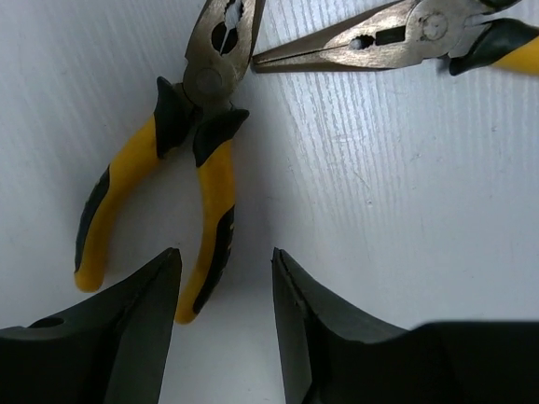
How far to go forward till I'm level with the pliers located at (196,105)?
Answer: Roughly 34 mm
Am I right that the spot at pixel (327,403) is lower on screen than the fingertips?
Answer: Yes
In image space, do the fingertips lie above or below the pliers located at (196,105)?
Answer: Below
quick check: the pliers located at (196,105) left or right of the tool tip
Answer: Left
